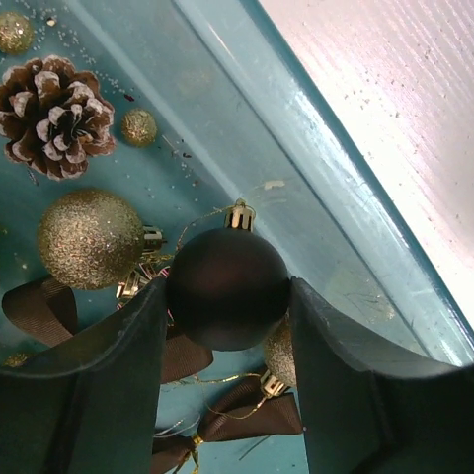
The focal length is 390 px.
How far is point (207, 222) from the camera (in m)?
0.171
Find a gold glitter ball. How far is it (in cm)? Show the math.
Position in the image: (91, 238)
Endpoints: (51, 206), (131, 275)
Span in the image = √((131 − 51)² + (275 − 206)²) = 106 px
Real span ≈ 3.7 cm
Depth = focal length × real span / span in the image = 390 × 3.7 / 106 = 13.6 cm
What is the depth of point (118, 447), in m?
0.076
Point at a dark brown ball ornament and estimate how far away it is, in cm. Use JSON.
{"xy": [229, 286], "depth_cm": 13.0}
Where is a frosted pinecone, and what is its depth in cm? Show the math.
Position in the image: (50, 102)
Endpoints: (28, 61), (79, 176)
Span in the image = √((79 − 28)² + (176 − 61)²) = 126 px
Real span ≈ 3.9 cm
Depth = focal length × real span / span in the image = 390 × 3.9 / 126 = 12.1 cm
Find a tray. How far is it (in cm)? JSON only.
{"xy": [311, 148], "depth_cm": 17.0}
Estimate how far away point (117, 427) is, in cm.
7.5
